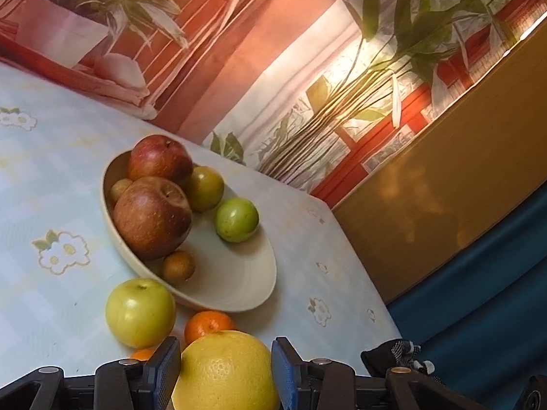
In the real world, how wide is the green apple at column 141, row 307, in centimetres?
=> In reality, the green apple at column 141, row 307 is 4.6 cm wide.
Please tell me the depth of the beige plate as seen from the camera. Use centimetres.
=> Relative to the camera, the beige plate sits at a depth of 36.2 cm.
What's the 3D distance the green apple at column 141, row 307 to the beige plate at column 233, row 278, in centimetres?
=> Straight-line distance, the green apple at column 141, row 307 to the beige plate at column 233, row 278: 15.3 cm.
